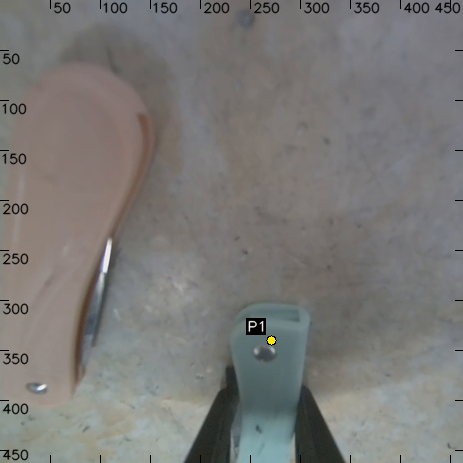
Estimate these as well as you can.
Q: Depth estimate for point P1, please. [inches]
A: 3.0 inches.
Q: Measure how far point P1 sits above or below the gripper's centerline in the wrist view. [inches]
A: Estimate: 1.2 inches up.
